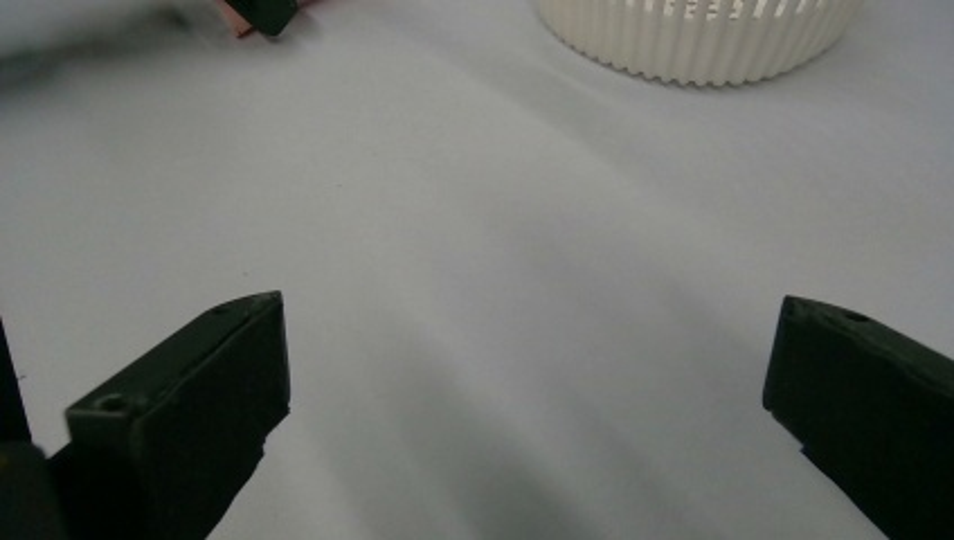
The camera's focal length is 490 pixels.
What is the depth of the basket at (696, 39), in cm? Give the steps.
True size ≈ 11.3 cm
Opposite edges: (563, 42), (835, 42)
Apparent size = 835 - 563 = 272 px
Distance from the camera = focal length * true size / apparent size = 490 * 11.3 / 272 = 20.4 cm
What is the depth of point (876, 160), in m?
0.176
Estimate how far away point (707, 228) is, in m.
0.169
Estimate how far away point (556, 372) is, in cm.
14.8
